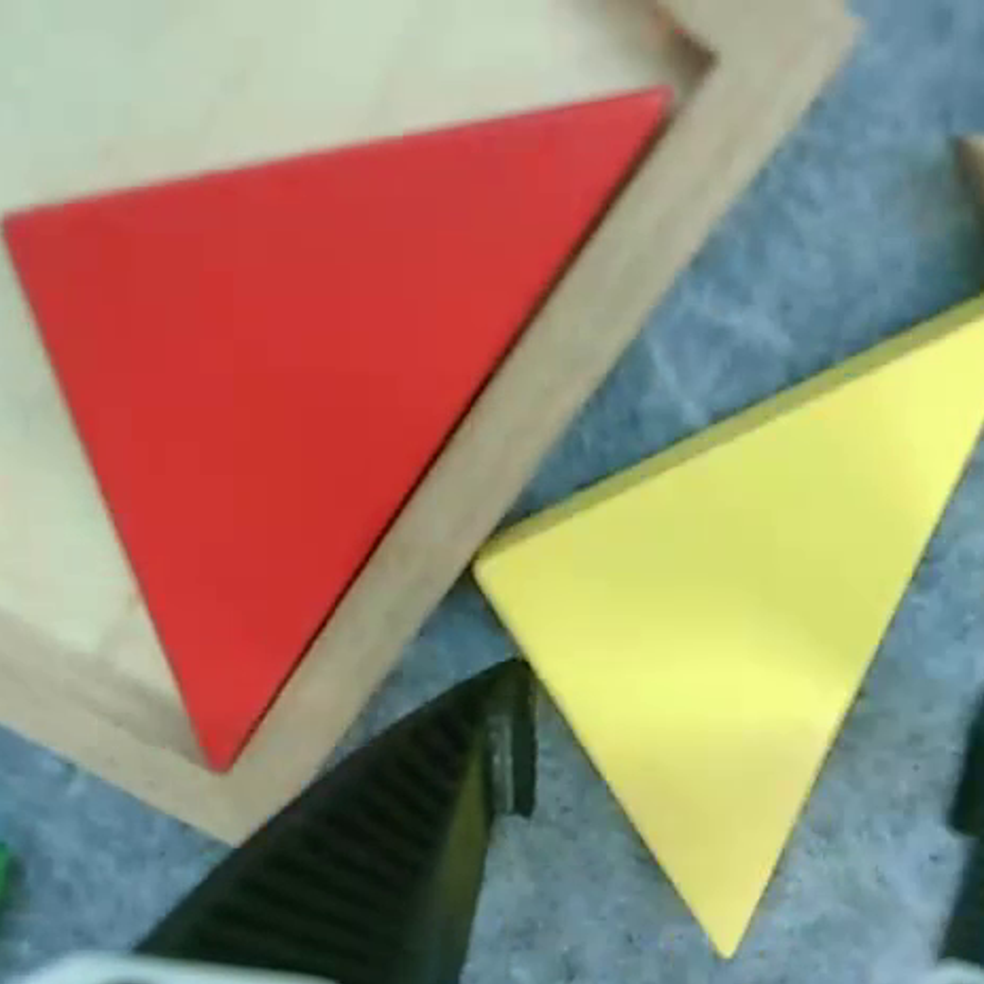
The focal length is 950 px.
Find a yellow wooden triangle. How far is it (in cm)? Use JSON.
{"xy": [764, 616], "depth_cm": 10.9}
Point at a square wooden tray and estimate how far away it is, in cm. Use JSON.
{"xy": [594, 297], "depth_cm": 10.0}
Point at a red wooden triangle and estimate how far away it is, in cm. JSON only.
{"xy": [300, 361], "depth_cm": 10.2}
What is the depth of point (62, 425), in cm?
11.0
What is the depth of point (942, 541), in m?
0.117
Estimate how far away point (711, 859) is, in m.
0.121
